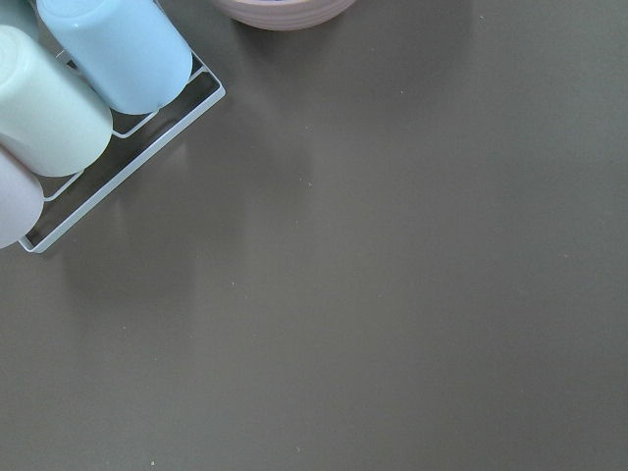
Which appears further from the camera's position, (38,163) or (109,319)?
(109,319)

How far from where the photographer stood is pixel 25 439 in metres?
0.388

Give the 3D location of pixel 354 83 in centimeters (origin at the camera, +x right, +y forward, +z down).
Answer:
(3.6, 41.2, -13.9)

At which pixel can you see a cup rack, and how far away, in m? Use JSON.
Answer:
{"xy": [133, 175], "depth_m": 0.412}

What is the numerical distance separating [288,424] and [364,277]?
13.8 centimetres

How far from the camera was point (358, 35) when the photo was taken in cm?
41.7

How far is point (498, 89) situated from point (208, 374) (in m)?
0.356

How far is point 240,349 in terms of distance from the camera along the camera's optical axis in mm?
389

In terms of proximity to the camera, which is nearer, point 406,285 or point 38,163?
point 38,163

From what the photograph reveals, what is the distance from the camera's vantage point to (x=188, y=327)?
15.50 inches

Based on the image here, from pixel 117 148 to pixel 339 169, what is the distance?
20.0cm

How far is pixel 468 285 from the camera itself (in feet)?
1.271

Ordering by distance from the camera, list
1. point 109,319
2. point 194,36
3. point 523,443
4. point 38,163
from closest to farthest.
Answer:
1. point 38,163
2. point 523,443
3. point 109,319
4. point 194,36

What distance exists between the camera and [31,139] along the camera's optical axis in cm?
29.6

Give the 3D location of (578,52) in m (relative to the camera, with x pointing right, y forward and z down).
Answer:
(0.236, 0.407, -0.166)

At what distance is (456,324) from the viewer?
38.4 centimetres

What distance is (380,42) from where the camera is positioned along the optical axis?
416 millimetres

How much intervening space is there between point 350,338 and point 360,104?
0.206 metres
